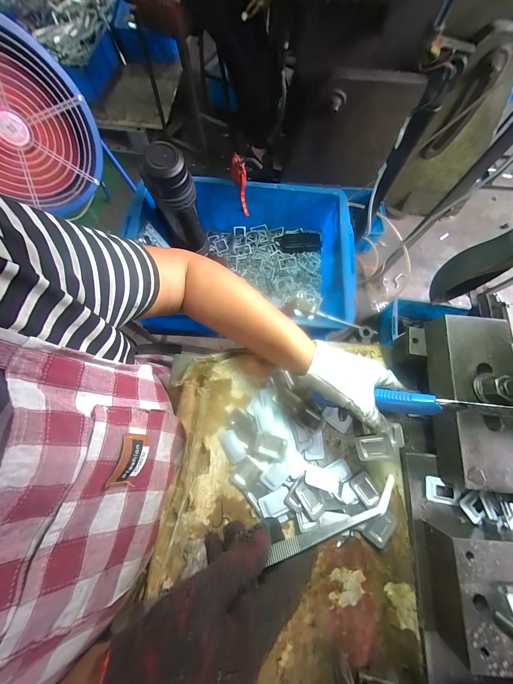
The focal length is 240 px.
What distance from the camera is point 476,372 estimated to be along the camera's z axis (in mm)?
284

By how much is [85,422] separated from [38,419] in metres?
0.03

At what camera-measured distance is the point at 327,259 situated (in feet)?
2.09

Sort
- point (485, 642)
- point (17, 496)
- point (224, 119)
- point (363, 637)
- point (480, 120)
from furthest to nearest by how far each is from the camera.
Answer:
point (224, 119) > point (480, 120) > point (363, 637) > point (485, 642) > point (17, 496)

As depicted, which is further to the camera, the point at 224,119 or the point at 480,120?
the point at 224,119

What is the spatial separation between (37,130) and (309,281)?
2.813 ft

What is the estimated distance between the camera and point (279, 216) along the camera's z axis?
2.061 feet

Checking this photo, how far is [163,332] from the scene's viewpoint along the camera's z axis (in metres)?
0.61

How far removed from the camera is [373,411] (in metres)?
0.25

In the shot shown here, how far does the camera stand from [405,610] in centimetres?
26.2

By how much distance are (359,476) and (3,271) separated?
1.300ft

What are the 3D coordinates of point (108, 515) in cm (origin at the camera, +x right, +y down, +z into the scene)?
(-12.5, 14.6, 19.9)

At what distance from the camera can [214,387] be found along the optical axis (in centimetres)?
34.1

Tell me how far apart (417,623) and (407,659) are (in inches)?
1.41

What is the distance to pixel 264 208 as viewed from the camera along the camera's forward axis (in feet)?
1.99

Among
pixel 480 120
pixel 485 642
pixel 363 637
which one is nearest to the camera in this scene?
pixel 485 642

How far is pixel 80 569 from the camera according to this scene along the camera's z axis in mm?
175

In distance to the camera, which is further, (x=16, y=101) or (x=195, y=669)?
(x=16, y=101)

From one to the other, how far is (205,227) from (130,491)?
649mm

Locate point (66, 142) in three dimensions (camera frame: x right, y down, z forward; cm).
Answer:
(-56.8, -59.6, 70.4)

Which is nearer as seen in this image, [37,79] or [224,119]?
[37,79]

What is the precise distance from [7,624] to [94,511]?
61 mm

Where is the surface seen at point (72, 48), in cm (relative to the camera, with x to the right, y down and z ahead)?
(-93.2, -148.7, 119.5)
